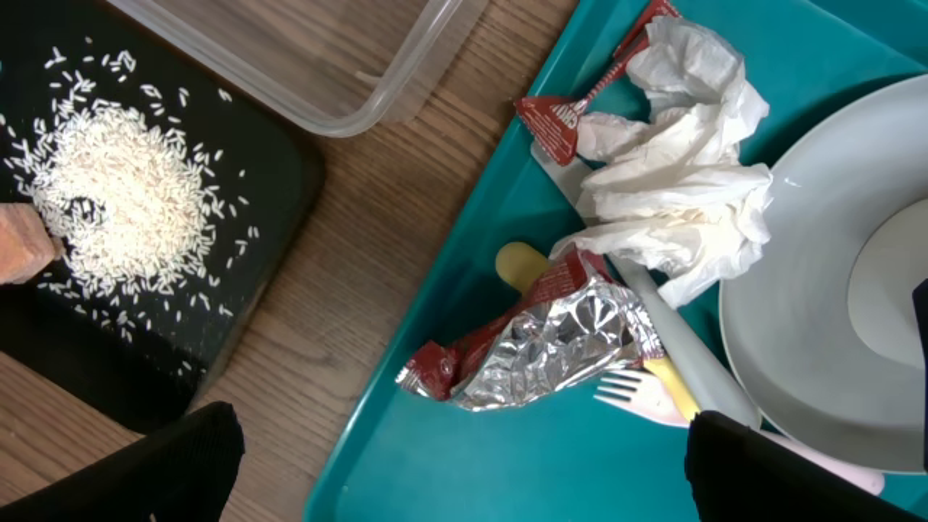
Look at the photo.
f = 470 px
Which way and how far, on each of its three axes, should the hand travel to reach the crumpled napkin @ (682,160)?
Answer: 8.7 cm right, 2.6 cm up, 11.6 cm forward.
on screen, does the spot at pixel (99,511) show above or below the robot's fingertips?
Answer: Below.
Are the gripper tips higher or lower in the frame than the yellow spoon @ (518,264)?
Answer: Lower.
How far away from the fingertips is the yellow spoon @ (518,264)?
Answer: 15.4 cm.
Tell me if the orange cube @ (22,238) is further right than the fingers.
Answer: No.
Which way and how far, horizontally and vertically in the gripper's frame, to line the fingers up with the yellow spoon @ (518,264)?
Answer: 2.7 cm right, 3.6 cm down.
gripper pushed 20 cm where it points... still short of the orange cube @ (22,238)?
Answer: No.
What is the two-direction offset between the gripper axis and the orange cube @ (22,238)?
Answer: 24.3 cm left, 2.9 cm down.
